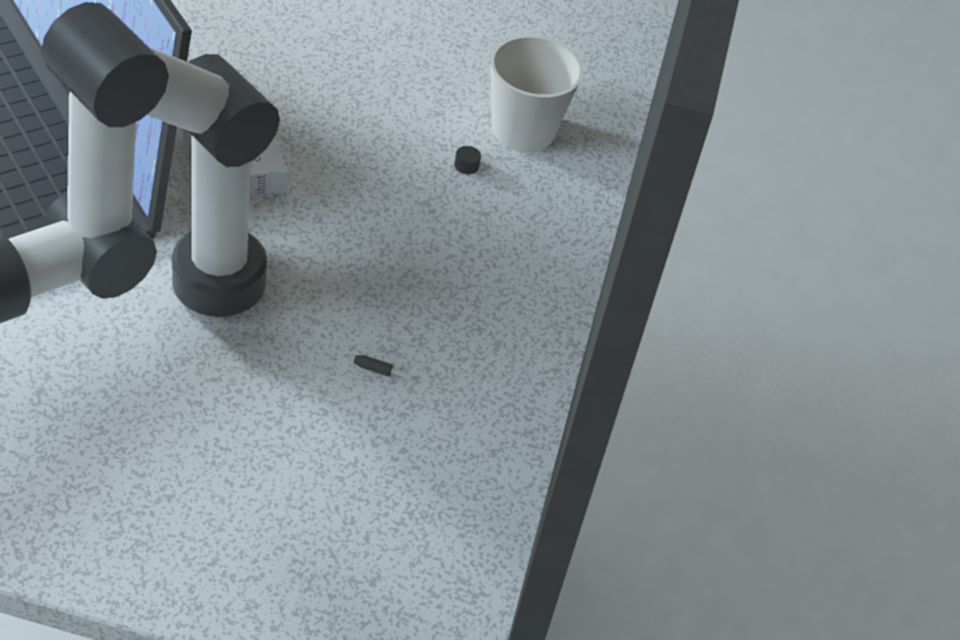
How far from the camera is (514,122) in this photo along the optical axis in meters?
1.428

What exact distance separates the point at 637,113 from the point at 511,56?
14.0 cm

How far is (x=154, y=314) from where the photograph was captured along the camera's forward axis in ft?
4.198

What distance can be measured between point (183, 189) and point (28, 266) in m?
0.282

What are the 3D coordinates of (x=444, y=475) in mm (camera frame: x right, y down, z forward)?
(-26, 116, 1215)

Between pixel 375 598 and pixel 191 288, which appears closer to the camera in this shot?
pixel 375 598

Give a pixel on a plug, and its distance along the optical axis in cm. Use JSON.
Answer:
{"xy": [378, 366], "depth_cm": 126.3}

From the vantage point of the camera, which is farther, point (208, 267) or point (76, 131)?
point (208, 267)

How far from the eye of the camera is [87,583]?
1.117m

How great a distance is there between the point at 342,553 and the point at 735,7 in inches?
23.00

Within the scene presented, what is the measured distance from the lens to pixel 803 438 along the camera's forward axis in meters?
2.498

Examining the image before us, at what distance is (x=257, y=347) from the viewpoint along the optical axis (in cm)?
127.1

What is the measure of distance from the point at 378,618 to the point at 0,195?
1.581 ft

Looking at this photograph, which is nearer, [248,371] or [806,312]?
[248,371]

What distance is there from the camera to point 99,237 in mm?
1130

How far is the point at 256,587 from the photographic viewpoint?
3.714 ft

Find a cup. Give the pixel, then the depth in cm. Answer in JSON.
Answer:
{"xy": [535, 75], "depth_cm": 146.9}

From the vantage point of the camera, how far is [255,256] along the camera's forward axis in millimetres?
1286

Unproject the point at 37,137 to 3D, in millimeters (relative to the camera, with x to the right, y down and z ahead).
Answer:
(-371, -153, 1371)
